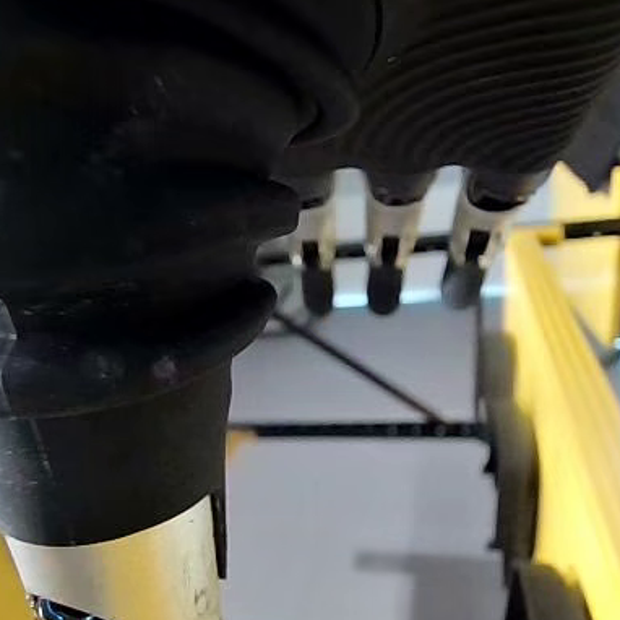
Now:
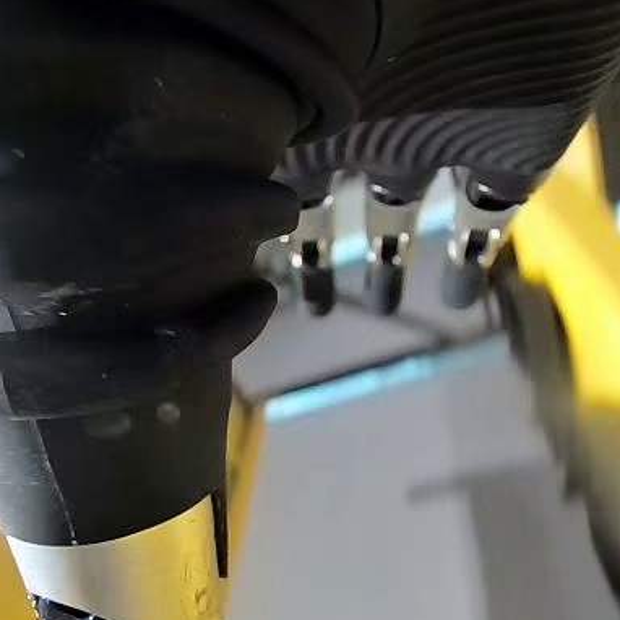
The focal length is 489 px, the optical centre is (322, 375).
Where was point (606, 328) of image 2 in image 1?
[575, 495]
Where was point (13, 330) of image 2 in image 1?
on the gripper
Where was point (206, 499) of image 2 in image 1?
on the gripper
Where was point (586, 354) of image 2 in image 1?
[553, 506]
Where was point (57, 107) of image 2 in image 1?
on the gripper
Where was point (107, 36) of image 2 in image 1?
on the gripper
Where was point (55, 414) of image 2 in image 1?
on the gripper
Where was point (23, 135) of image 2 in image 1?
on the gripper
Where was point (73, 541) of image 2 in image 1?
on the gripper
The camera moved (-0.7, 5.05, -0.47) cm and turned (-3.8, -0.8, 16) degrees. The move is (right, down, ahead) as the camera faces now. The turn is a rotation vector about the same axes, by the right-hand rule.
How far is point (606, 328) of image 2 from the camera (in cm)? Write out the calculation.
Same point in image 1: (575, 495)
Lens distortion: small
Corrected for the turn = (575, 495) rotated by (3.8, 0.8, -16) degrees = (600, 388)
Disparity in y = 388 - 328 = 60 px
Pixels from centre = 388 - 375 = 13 px
Depth = (focal length * move down - pixels from centre * move ahead) / disparity = (489 * 5.05 - 13 * (-0.47)) / 60 = (2469.45 - (-6.11)) / 60 = 2475.56 / 60 = 41.3 cm
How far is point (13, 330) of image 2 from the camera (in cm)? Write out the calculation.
Same point in image 1: it moves with the camera, so can't triangulate
Depth by eye: about 4.8 cm
